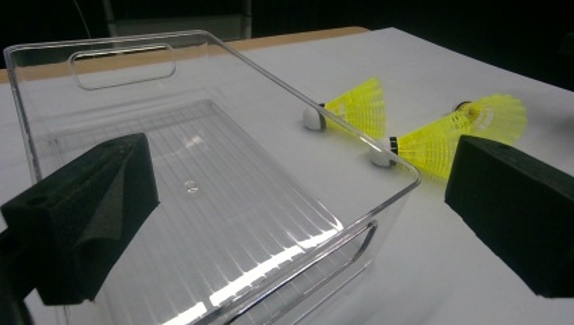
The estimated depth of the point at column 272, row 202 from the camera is 23.0 cm.
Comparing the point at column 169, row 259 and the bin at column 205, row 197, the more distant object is the bin at column 205, row 197.
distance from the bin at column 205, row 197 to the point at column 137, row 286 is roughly 7.7 cm
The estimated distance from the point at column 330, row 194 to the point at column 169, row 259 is 13.1 cm.
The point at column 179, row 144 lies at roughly 27.4 cm from the camera.
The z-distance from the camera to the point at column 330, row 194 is 24.5 cm.
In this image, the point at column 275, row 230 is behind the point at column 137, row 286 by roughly 4.2 cm.
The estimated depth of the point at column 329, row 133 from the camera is 19.7 cm.
